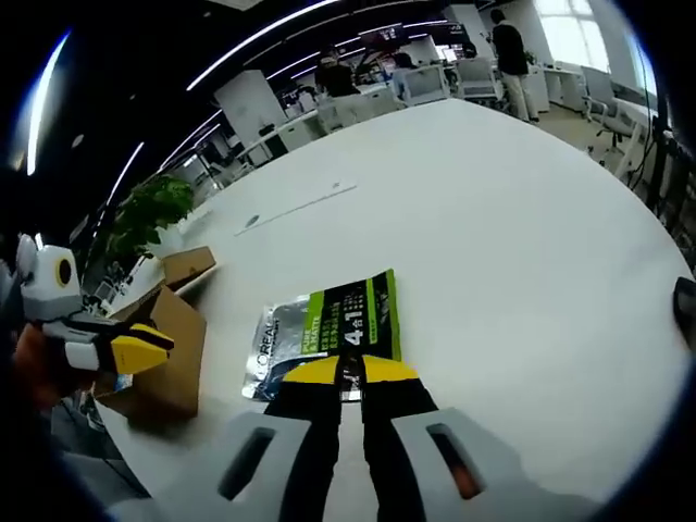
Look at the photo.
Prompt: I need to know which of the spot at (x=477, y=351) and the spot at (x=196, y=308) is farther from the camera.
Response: spot at (x=196, y=308)

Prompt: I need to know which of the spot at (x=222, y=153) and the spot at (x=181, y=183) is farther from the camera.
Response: spot at (x=222, y=153)

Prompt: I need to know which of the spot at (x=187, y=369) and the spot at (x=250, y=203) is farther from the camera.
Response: spot at (x=250, y=203)

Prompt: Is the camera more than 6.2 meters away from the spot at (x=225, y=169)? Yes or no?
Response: No

